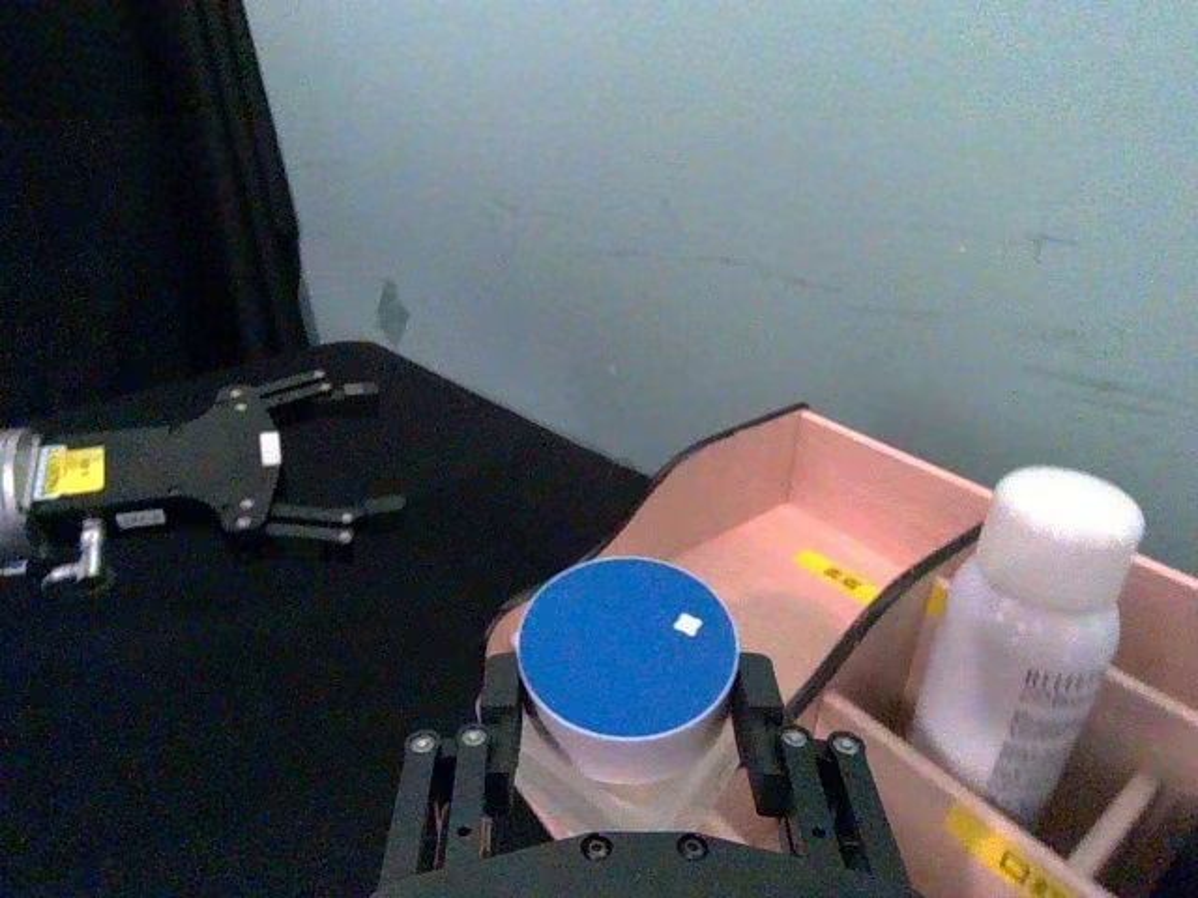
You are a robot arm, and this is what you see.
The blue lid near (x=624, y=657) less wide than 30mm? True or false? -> False.
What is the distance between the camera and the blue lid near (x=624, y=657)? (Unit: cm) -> 15.1cm from the camera.
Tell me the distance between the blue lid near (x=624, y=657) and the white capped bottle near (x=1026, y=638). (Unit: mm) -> Around 119mm, point to point.
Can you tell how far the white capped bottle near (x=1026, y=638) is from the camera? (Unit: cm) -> The white capped bottle near (x=1026, y=638) sits about 19.6cm away.
